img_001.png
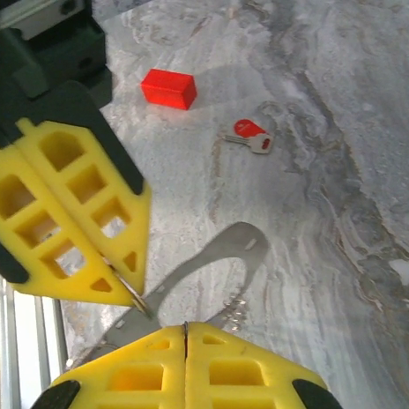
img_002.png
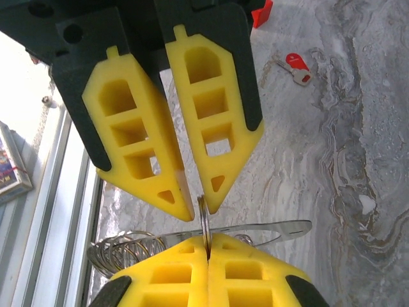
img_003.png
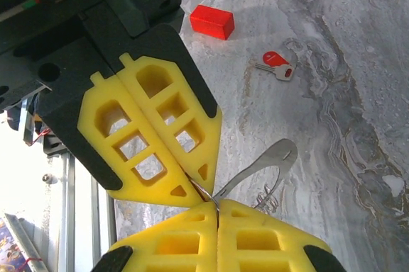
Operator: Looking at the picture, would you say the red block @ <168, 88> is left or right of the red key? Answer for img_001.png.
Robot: left
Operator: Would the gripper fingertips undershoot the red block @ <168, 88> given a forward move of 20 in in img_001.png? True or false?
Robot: false
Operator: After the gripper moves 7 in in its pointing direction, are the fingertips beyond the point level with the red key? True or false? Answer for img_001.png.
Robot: false
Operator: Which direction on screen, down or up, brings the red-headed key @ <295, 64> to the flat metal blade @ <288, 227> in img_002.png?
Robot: down
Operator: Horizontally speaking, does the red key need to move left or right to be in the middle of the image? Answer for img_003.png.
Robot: left
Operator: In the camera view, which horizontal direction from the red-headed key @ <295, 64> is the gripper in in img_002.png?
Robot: left
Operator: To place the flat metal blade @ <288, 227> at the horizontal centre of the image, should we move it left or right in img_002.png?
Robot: left
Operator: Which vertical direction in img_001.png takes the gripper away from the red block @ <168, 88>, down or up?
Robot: down
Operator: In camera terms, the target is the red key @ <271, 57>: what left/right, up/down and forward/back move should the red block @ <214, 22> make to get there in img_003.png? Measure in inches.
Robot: right 3.1 in, then down 2.1 in, then back 0.6 in
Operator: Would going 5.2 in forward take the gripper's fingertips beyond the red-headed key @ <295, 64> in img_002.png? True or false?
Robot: false
